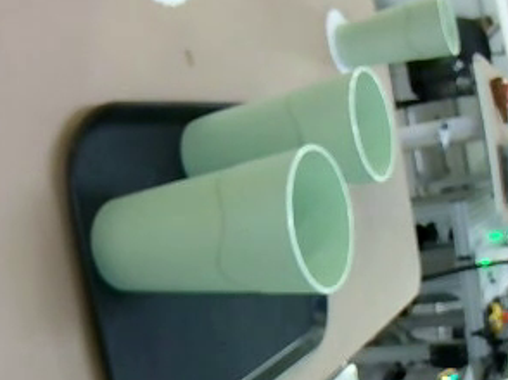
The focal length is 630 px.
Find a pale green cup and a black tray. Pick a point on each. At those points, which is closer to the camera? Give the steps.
Pale green cup: at (265, 225), depth ≈ 33.1 cm
Black tray: at (187, 358), depth ≈ 49.0 cm
Depths: 33.1 < 49.0
Closer: pale green cup
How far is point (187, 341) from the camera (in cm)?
49.2
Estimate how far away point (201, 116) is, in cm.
53.3
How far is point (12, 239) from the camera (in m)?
0.358
